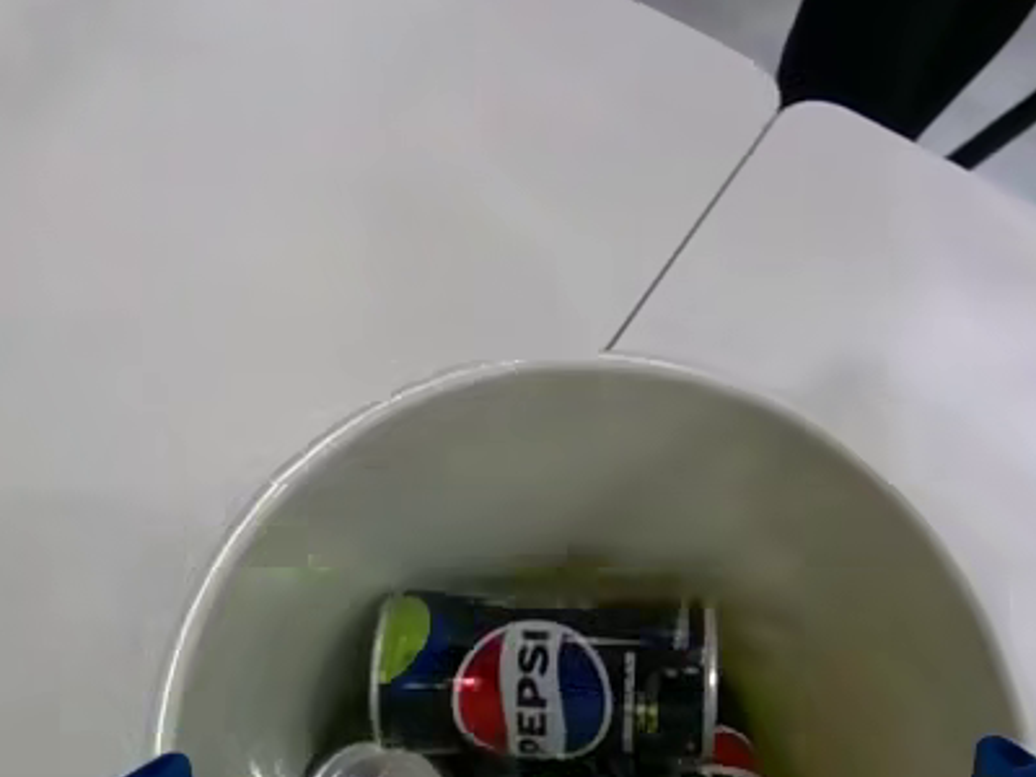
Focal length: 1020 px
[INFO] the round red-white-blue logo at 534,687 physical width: 45 millimeters
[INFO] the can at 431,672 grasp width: 44 millimeters
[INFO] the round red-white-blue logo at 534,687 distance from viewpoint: 292 millimeters
